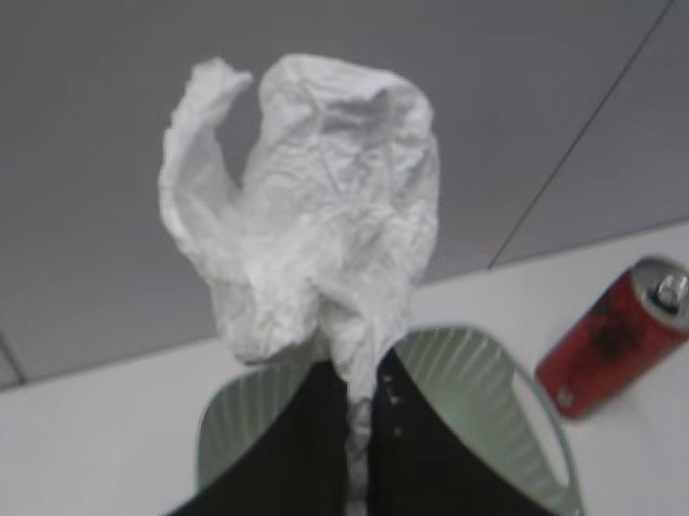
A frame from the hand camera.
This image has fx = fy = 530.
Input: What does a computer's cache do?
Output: It keeps frequently used data close at hand so it can be accessed faster.
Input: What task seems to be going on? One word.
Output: Tidying
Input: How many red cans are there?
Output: One red can
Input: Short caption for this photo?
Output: Crumpled white tissue above a green basket
Input: distance from camera to the elongated white waste paper wad at (312, 204) (millimeters)? A rough figure will do.
Output: Approximately 103 mm
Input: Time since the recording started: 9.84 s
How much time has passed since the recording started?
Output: 9.84 s
